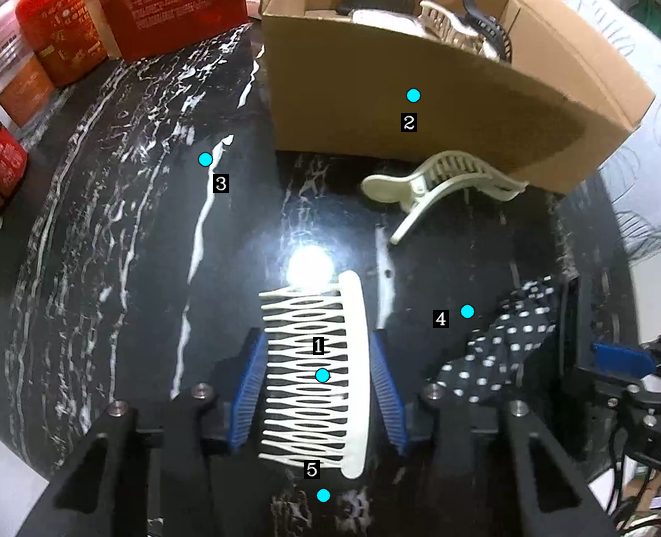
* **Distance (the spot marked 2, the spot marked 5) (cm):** 21.1
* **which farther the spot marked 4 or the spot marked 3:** spot marked 3
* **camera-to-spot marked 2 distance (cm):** 12.7
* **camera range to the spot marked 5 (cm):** 11.7
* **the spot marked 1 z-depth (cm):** 12.8
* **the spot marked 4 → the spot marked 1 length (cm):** 8.9
